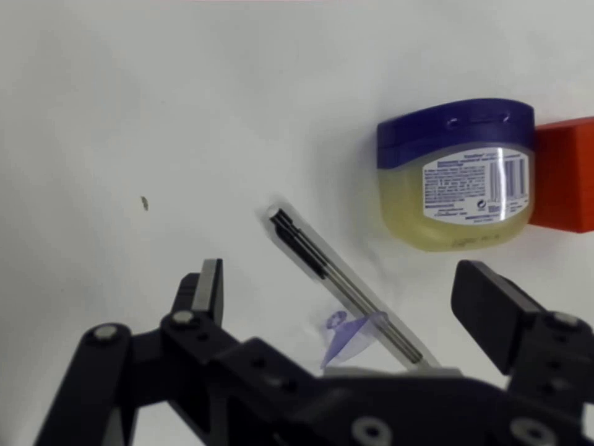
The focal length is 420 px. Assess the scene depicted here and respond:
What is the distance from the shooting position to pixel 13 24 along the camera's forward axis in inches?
7.38

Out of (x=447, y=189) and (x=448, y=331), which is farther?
(x=448, y=331)

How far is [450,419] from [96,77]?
20.3cm

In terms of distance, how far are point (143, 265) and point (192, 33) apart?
121mm

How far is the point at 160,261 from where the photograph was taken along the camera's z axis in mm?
218

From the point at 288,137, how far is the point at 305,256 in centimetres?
6.4

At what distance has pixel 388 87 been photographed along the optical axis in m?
0.230

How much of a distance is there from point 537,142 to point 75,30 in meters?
0.228

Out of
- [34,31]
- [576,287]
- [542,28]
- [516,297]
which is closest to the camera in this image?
[516,297]

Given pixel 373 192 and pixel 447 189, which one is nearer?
pixel 447 189

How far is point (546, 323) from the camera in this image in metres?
0.119

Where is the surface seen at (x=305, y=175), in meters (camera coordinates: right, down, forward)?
(0.004, -0.025, 0.228)

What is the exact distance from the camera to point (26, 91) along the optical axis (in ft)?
0.632

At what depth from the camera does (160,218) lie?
215 millimetres

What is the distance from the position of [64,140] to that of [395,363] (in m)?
0.219

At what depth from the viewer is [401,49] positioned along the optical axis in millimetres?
228

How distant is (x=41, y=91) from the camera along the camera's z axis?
194mm

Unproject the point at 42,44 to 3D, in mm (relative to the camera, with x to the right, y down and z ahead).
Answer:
(-122, -86, 191)

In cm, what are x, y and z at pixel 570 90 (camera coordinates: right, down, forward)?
(15.0, -7.3, 25.1)

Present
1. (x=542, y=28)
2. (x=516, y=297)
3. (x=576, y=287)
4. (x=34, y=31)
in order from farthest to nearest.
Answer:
(x=576, y=287)
(x=542, y=28)
(x=34, y=31)
(x=516, y=297)

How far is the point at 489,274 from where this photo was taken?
147 mm

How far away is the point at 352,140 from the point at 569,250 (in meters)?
0.147

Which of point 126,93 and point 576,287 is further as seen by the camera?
point 576,287
